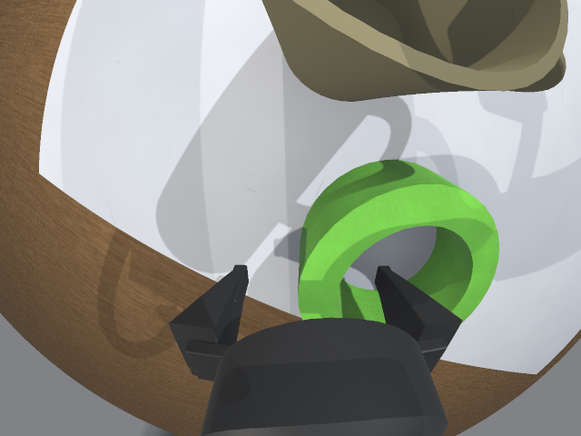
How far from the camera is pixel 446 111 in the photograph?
0.389 ft

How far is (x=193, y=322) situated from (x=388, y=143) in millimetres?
130

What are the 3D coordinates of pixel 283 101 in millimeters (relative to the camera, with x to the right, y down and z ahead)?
(-4, -62, 124)

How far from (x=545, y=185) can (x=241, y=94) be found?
0.237m

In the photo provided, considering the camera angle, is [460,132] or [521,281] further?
[521,281]

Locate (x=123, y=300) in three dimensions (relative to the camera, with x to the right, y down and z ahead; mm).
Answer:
(-996, 491, 1218)

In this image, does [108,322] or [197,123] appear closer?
[197,123]

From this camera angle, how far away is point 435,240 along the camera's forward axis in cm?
15.3

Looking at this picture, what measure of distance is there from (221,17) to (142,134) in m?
0.085

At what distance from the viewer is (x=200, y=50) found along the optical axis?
4.44 inches

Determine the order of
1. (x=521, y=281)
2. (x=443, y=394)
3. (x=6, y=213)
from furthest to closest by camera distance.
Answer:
1. (x=443, y=394)
2. (x=6, y=213)
3. (x=521, y=281)

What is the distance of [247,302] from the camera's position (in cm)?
113.1

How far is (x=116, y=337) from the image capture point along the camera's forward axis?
1.419m

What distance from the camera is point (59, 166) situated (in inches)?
5.67

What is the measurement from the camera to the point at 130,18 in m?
0.101

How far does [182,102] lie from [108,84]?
2.47 inches

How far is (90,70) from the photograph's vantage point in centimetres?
11.4

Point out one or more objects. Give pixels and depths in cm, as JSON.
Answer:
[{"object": "mug", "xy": [426, 33], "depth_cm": 7.7}]
